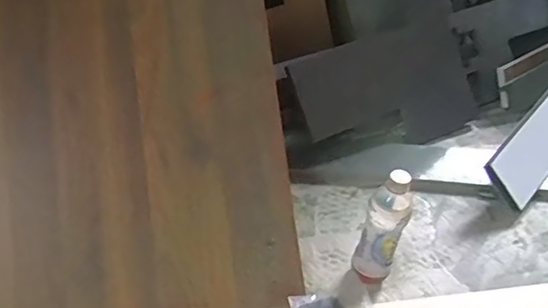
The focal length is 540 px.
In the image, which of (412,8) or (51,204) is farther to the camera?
(412,8)

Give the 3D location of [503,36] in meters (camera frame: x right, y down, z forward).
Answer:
(0.529, -0.271, 1.339)

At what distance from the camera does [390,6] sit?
1216 mm

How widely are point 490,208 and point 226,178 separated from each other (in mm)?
516

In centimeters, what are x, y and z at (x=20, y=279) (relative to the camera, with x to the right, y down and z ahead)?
(-39.4, 19.4, 80.0)

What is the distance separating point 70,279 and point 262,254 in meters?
0.306

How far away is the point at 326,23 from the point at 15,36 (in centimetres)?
70.3

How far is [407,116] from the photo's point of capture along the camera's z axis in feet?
3.952

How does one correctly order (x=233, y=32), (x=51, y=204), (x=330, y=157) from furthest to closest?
(x=330, y=157) > (x=233, y=32) > (x=51, y=204)

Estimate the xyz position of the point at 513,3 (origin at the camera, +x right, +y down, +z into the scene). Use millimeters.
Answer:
(539, -340, 1311)

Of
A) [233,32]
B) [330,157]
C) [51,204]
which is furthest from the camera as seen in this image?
[330,157]

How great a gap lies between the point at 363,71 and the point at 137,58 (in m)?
0.480

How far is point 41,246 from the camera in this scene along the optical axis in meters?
0.817

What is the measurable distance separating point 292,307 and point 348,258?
149 millimetres

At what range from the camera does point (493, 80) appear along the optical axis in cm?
129.1

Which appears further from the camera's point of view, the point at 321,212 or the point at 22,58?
the point at 321,212

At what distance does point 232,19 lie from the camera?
0.950 m

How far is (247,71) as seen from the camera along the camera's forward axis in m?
0.933

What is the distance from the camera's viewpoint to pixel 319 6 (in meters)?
1.292

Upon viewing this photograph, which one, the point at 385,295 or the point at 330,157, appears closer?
the point at 385,295

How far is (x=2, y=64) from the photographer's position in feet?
2.775

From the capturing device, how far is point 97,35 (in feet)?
2.929

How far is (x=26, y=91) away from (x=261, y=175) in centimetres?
40.2
